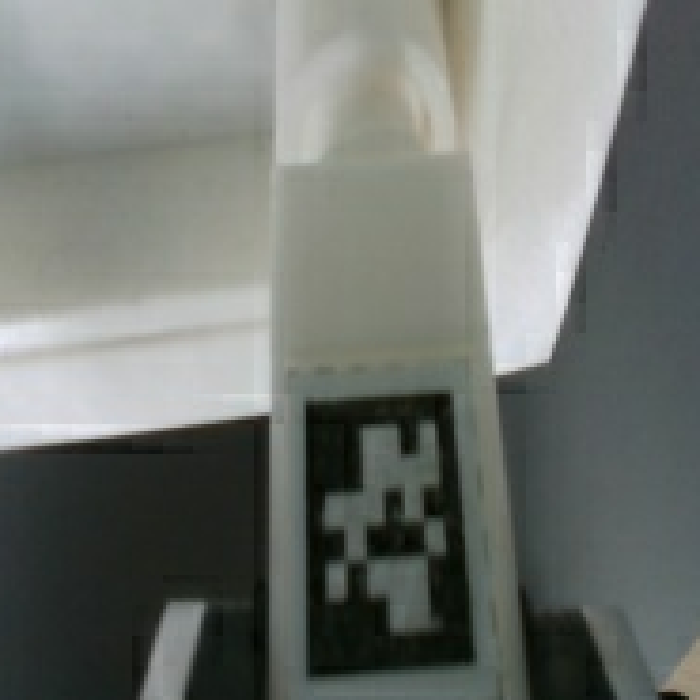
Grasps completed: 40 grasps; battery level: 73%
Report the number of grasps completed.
40 grasps

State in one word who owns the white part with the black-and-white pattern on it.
Unknown

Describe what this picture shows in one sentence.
A white upright part bearing a black-and-white square-patterned marker stands in front of a pale angular object, with a dark grey surface behind.

Find the depth of the white panel @ 92,289. (Unit: inches) Roughly is fine. Answer in JSON.
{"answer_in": 5}

What's the camera depth reading for the surface at 546,414 in inches? Roughly is fine. Answer in JSON.
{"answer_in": 9}

